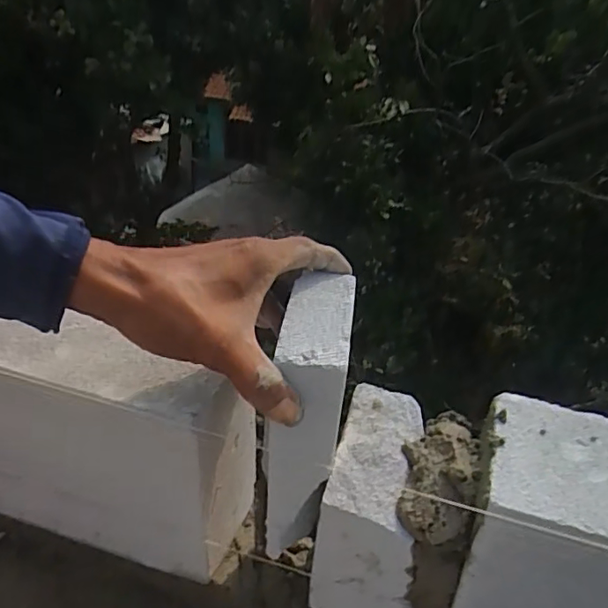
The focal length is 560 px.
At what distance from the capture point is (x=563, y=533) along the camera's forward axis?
312mm

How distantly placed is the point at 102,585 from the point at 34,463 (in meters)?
0.136

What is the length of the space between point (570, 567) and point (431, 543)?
82mm

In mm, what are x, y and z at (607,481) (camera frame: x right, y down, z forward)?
(186, 109, 337)

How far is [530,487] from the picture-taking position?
0.331 metres

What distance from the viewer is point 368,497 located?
37.1 cm

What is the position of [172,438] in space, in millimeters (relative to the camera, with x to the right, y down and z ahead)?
(-86, 89, 374)

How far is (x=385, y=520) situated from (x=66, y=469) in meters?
0.250

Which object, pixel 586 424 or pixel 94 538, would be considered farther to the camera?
pixel 94 538

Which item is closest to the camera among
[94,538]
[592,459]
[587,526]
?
[587,526]

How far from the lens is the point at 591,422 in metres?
0.375

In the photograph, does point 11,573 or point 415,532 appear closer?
point 415,532

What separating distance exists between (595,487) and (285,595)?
0.861 feet

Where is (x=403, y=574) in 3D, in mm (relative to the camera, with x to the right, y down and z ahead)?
(68, 185, 383)

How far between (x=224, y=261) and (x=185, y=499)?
7.47 inches

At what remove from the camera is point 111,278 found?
0.296m

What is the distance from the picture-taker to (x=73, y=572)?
51.3cm

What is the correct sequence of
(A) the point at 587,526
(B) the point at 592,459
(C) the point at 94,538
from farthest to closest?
(C) the point at 94,538
(B) the point at 592,459
(A) the point at 587,526

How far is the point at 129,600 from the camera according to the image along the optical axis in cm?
49.7

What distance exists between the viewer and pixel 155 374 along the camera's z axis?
15.79 inches

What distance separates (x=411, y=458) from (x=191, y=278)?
0.200 meters

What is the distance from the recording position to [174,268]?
0.311 m

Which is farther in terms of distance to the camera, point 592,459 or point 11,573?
point 11,573
